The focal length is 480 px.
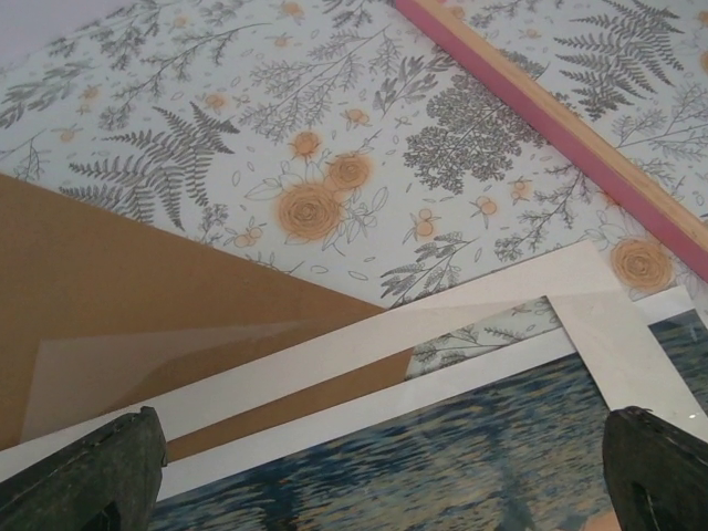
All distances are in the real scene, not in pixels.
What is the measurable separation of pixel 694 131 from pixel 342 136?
0.266 meters

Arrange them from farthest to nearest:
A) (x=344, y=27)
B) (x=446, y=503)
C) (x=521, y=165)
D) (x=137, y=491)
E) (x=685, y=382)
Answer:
(x=344, y=27), (x=521, y=165), (x=685, y=382), (x=446, y=503), (x=137, y=491)

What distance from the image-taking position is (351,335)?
0.922 feet

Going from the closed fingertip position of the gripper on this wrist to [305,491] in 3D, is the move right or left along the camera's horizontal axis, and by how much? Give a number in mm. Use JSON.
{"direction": "left", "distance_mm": 30}

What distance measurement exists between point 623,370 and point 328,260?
18.8 centimetres

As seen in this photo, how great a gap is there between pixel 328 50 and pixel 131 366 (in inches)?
10.91

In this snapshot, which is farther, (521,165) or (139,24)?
(139,24)

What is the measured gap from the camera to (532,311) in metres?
0.290

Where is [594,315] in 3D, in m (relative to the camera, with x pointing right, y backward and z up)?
(0.147, -0.287, -0.031)

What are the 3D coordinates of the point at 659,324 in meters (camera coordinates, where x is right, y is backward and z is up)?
(0.188, -0.285, -0.036)

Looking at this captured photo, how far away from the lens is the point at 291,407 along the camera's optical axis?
0.264 meters

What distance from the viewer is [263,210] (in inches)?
12.68

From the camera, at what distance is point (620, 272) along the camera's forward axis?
11.81 inches

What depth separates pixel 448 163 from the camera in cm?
33.7

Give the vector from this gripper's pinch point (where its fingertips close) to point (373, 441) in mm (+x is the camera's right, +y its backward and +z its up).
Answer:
(5, -161, -60)

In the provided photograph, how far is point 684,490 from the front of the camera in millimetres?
68

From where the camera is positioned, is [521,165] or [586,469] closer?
[586,469]

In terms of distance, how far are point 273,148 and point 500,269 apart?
0.178 m

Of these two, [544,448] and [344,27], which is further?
[344,27]

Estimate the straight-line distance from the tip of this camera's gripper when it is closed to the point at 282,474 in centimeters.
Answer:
17.6

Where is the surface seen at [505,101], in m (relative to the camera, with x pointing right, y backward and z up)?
(0.115, -0.360, 0.125)

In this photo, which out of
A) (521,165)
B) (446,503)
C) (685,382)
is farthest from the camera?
(521,165)

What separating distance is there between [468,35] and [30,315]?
14.17 inches

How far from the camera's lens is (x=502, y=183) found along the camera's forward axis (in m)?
0.330

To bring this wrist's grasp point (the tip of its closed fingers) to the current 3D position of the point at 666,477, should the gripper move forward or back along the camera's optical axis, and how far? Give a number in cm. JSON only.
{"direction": "back", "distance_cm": 2.3}

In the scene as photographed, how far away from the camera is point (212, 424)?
0.260 meters

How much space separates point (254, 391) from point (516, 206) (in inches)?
8.10
